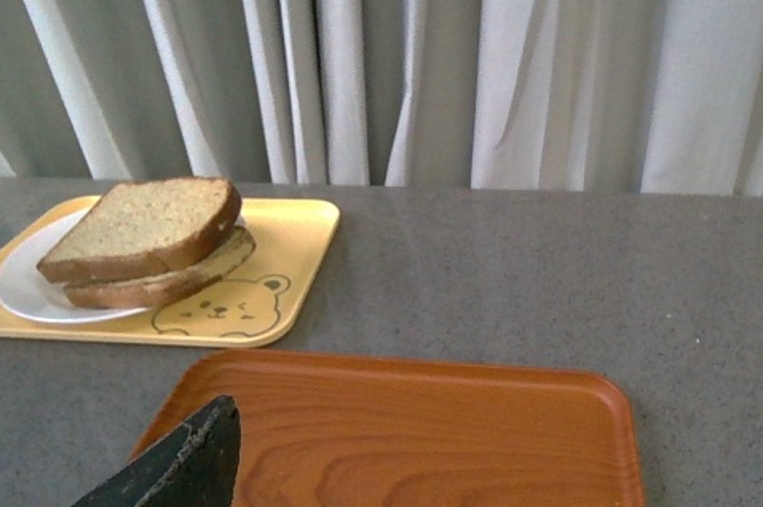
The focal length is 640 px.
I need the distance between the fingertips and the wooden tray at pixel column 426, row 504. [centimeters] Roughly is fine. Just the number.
29
